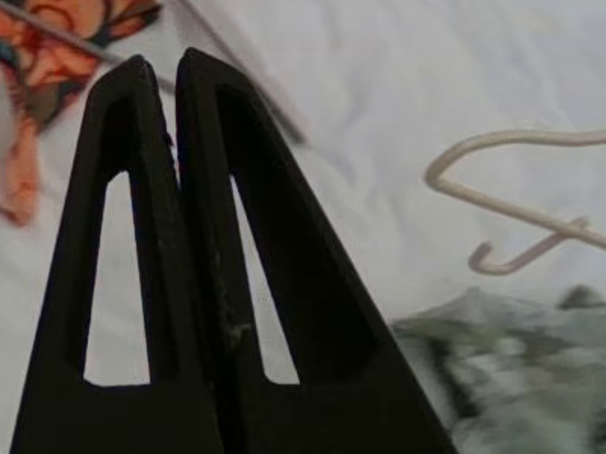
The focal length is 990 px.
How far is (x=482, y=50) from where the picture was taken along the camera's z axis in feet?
2.911

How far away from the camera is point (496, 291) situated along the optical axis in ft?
2.434

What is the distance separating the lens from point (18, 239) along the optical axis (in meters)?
0.632

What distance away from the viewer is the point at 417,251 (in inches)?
29.18

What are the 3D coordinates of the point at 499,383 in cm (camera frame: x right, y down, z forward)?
(10.2, 8.5, 58.7)

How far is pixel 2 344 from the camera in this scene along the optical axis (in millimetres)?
589

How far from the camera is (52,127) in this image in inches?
27.34

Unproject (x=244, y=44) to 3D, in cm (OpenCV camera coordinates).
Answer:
(-4.8, -14.4, 77.5)

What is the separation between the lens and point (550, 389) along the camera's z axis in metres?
0.574

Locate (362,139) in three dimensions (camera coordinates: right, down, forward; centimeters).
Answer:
(4.2, -6.8, 78.7)

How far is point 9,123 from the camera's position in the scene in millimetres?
653

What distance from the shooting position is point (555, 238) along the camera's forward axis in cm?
78.6
